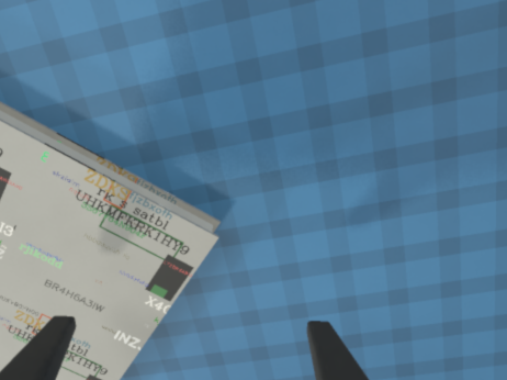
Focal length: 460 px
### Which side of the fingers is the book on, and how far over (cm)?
left 6.1

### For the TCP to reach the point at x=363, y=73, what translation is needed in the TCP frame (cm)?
right 4.6, then up 6.5, then forward 2.6

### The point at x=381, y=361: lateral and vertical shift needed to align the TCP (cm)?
right 6.6, then down 3.8

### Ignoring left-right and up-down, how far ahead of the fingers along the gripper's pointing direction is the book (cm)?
1.9

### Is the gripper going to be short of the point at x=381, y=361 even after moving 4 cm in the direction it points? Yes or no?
No

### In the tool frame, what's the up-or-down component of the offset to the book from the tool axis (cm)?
up 1.0

